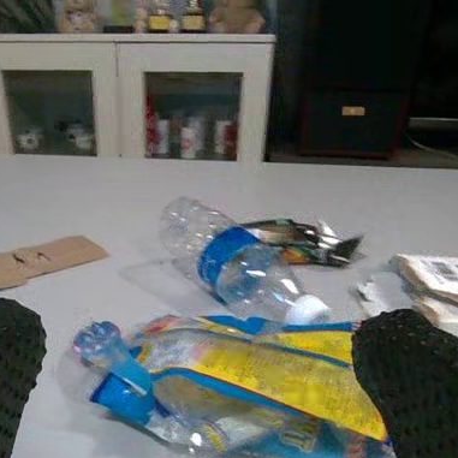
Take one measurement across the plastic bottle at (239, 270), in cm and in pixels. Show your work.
Physical size ≈ 4.7 cm
Opposite edges: (218, 296), (262, 244)
Apparent size = sqrt((262 - 218)^2 + (296 - 244)^2) = 68 px
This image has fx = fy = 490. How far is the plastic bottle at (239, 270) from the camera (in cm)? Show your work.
Distance = focal length * physical size / apparent size = 490 * 4.7 / 68 = 33.9 cm
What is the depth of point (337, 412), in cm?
20.2
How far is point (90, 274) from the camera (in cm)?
39.1
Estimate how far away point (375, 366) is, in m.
0.09
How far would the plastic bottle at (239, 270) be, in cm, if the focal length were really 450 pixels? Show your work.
Distance = focal length * physical size / apparent size = 450 * 4.7 / 68 = 31.1 cm
